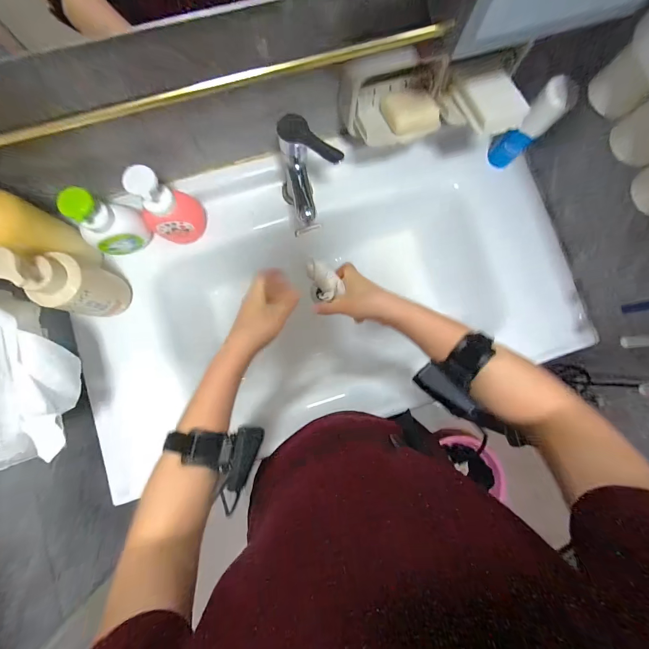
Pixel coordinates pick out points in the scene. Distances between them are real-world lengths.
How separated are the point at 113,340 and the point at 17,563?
319 millimetres

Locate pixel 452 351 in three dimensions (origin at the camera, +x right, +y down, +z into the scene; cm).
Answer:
(15.2, 3.2, 36.1)

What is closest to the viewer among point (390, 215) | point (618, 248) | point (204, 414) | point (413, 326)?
point (204, 414)

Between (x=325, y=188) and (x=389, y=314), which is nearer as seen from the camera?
(x=389, y=314)

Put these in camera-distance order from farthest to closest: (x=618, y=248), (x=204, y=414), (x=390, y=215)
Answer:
(x=390, y=215), (x=618, y=248), (x=204, y=414)

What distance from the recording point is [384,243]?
70.6 cm

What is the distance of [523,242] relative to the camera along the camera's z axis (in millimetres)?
597

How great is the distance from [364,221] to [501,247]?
285mm

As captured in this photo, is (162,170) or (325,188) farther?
(325,188)

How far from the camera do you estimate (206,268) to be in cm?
59.3

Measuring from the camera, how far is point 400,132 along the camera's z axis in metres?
0.433

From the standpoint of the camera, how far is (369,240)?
27.53 inches

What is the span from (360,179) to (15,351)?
1.980 feet

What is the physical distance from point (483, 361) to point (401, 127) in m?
0.340

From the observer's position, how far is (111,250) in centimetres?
51.4

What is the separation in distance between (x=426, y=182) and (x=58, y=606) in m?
0.913

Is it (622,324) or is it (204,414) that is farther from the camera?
(622,324)

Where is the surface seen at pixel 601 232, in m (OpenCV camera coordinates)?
(0.466, -0.154, 0.511)

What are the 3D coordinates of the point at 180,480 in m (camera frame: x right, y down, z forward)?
(-0.145, 0.156, 0.305)

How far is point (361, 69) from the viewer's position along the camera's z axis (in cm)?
39.5

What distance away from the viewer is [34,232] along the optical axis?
420 mm

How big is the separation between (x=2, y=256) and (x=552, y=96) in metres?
0.757

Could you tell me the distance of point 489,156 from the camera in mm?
598
